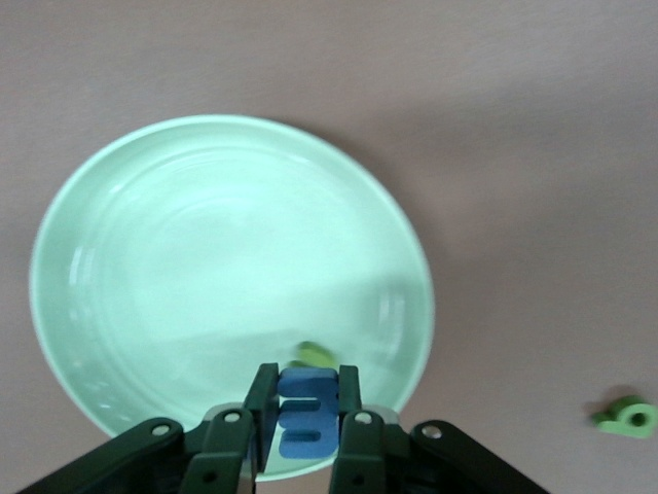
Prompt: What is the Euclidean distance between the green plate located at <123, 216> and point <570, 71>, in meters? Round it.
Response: Best guess: 0.23 m.

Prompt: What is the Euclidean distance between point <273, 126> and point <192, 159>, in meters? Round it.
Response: Best guess: 0.05 m.

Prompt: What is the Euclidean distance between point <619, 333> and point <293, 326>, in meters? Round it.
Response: Best guess: 0.19 m.

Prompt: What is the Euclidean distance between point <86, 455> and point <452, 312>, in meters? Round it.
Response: Best guess: 0.18 m.

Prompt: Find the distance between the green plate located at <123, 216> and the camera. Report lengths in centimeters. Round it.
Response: Approximately 21 cm.

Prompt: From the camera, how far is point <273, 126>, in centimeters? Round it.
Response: Its depth is about 17 cm.

